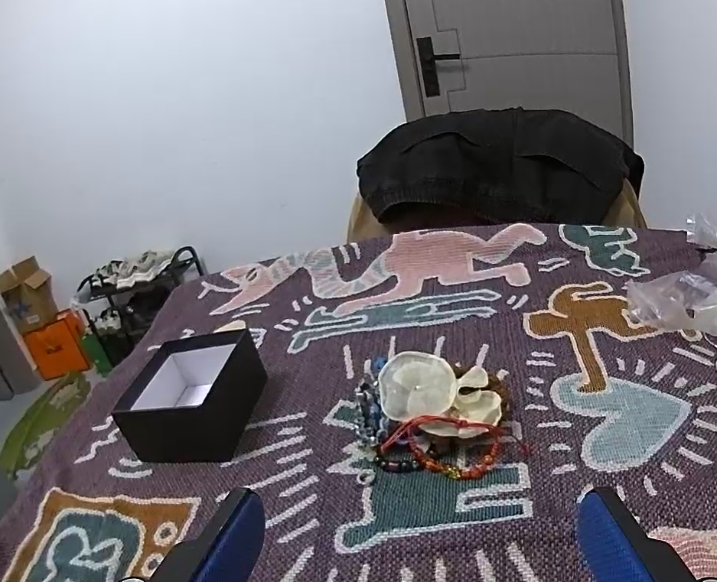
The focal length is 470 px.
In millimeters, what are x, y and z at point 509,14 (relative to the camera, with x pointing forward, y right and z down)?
(1492, 513, -1064)

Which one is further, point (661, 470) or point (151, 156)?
point (151, 156)

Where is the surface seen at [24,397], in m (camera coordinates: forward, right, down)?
(2.337, -2.095, 0.538)

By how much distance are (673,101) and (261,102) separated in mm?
1505

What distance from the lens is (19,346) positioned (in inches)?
91.06

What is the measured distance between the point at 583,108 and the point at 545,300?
1505mm

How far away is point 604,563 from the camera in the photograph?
0.263 ft

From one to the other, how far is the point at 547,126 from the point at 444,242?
0.349 metres

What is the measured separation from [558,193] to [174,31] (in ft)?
5.772

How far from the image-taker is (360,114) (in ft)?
5.782

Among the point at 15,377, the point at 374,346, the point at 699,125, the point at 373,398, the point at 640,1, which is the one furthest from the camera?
the point at 15,377

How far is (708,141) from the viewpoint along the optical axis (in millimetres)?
1030

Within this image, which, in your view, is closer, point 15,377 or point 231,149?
point 231,149

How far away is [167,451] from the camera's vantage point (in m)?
0.371

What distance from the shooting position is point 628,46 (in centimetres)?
142.6

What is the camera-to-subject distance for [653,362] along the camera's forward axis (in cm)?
34.7

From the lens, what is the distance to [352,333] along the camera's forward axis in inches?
19.97

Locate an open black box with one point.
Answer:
(191, 398)

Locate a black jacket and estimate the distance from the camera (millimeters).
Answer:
(496, 164), 774 millimeters
